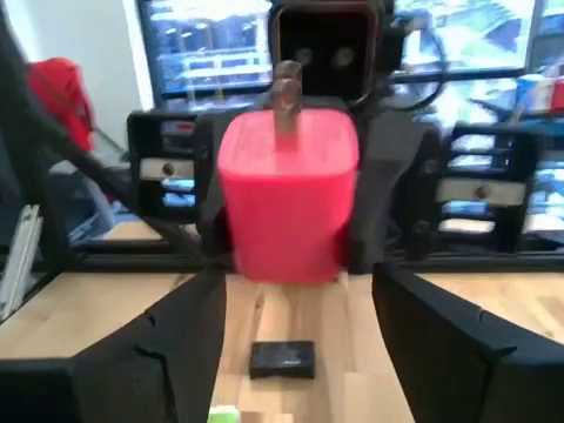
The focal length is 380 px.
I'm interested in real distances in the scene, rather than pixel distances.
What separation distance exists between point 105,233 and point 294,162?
0.634 meters

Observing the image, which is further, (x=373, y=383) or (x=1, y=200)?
(x=1, y=200)

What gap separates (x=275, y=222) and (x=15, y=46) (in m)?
0.523

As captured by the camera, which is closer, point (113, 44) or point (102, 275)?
point (102, 275)

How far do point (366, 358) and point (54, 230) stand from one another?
44.5cm

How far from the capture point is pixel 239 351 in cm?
38.1

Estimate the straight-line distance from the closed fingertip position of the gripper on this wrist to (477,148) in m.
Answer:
0.102

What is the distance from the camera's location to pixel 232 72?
3266 millimetres

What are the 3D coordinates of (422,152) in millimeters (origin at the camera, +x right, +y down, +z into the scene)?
(53, -22, 145)

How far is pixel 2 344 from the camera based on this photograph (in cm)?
40.6

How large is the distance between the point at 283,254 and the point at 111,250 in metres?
0.540

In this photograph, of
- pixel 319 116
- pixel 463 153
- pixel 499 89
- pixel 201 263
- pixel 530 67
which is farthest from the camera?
pixel 499 89

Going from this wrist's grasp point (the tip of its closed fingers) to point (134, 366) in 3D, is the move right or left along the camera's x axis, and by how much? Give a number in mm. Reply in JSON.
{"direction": "left", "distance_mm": 28}

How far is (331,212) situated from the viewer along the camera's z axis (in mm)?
91

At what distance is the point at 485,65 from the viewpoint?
3134mm

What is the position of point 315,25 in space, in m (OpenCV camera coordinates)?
(0.014, -0.081, 0.165)

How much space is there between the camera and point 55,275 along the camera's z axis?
54.0 cm

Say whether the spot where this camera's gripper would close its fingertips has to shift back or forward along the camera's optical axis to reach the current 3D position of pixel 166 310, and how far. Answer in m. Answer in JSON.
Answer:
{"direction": "back", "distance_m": 0.036}

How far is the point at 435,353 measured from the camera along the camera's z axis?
7.5 centimetres

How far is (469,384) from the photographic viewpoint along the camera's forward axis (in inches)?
2.57

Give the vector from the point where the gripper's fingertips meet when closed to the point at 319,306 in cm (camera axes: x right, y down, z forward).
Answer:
(3.6, 9.2, 33.7)

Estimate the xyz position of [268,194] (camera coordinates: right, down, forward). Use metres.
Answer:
(-0.003, -0.004, 0.089)

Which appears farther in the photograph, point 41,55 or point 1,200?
point 41,55

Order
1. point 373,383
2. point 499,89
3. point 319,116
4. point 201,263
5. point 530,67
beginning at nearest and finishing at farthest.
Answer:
point 319,116 → point 373,383 → point 201,263 → point 530,67 → point 499,89

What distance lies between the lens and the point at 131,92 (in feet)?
10.034

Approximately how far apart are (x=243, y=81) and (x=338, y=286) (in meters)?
3.089

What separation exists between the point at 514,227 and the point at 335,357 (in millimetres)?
255
